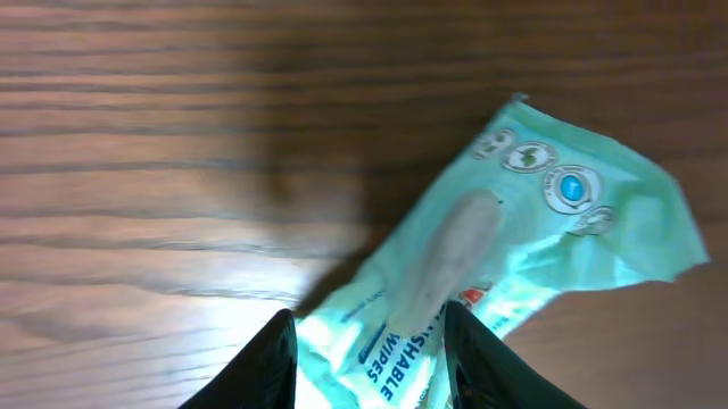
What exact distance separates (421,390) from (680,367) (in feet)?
0.474

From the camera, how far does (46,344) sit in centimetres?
13.2

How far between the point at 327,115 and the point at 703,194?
0.526 ft

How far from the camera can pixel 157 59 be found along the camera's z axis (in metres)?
0.122

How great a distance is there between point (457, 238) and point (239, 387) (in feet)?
0.238

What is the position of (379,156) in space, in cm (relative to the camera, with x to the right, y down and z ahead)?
(0.7, -1.7, 13.6)

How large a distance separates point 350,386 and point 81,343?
10.1cm

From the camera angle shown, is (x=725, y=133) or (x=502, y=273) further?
(x=725, y=133)

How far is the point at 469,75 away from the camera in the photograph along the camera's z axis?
135 millimetres

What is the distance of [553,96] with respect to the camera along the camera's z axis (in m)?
0.140

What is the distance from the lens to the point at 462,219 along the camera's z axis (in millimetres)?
112

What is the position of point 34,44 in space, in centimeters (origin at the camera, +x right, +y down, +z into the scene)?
(-10.4, -5.1, 11.7)

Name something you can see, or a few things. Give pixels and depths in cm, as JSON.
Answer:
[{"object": "mint-green wipes packet", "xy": [501, 261], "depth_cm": 10.9}]

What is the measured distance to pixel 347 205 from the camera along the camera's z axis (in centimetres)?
13.7

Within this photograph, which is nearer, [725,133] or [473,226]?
[473,226]

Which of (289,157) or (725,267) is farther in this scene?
(725,267)

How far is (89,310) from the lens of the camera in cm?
13.2

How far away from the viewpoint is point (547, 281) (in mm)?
116
